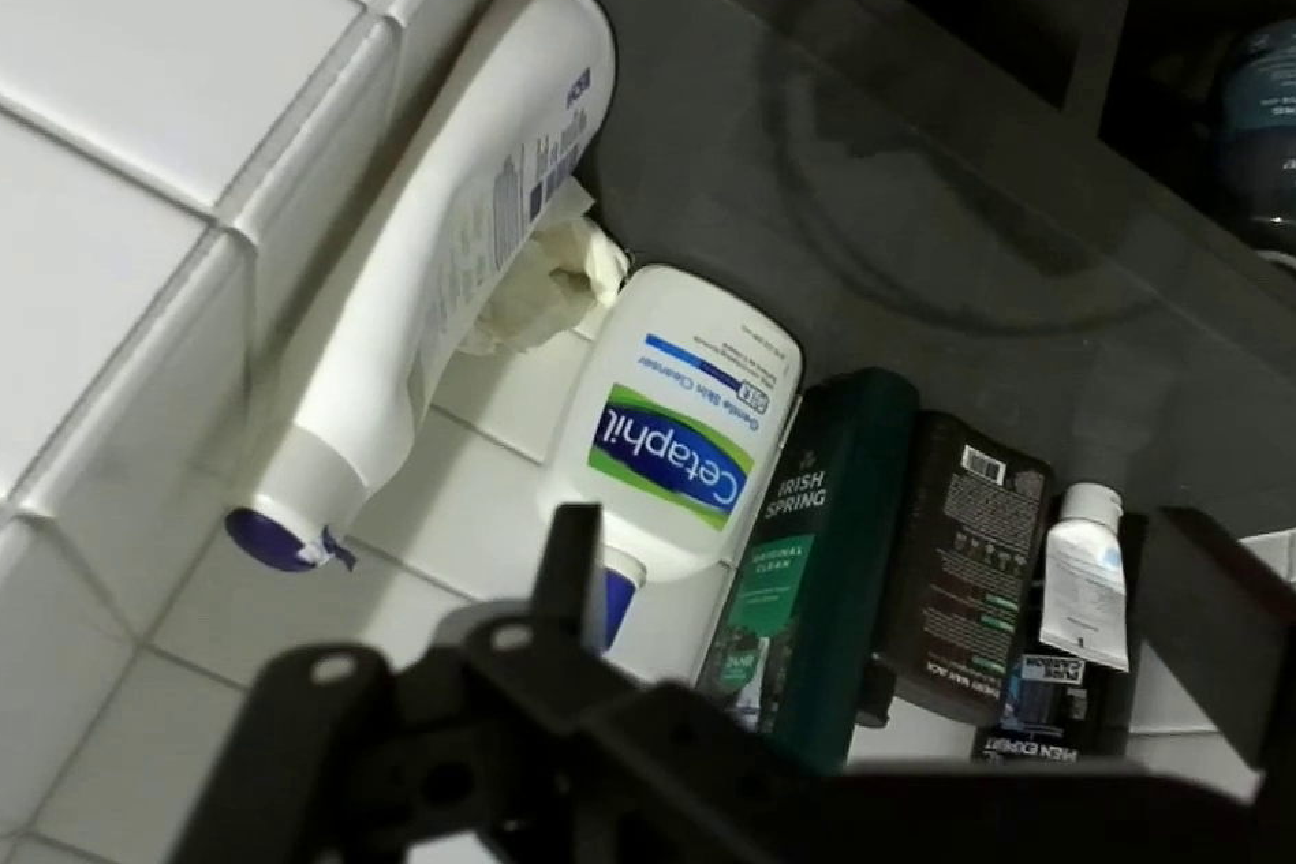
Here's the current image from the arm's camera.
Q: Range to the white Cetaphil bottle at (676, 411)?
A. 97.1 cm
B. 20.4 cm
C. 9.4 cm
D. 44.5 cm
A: D. 44.5 cm
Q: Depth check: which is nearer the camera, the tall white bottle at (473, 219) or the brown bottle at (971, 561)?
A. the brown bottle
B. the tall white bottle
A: B. the tall white bottle
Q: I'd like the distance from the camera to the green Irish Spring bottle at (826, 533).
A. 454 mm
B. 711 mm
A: A. 454 mm
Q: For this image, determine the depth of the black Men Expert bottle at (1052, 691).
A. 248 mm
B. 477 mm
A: B. 477 mm
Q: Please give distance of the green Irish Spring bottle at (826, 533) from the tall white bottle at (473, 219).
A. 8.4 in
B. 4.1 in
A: A. 8.4 in
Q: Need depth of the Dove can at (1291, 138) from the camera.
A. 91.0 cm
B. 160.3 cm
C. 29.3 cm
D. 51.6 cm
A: D. 51.6 cm
